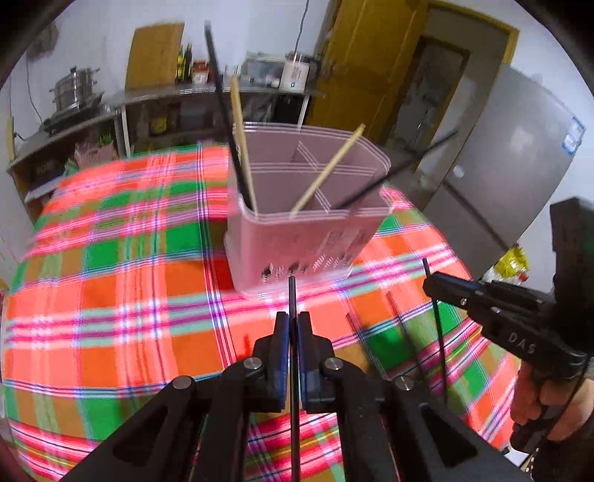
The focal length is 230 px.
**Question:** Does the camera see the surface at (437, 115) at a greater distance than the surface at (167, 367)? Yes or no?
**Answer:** yes

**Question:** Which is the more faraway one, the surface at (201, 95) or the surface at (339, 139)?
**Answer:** the surface at (201, 95)

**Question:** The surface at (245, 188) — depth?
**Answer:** approximately 15.9cm

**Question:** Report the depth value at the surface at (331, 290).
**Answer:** approximately 25.9cm

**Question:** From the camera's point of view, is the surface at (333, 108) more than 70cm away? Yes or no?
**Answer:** yes

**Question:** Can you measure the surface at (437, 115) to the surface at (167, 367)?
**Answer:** approximately 325.8cm

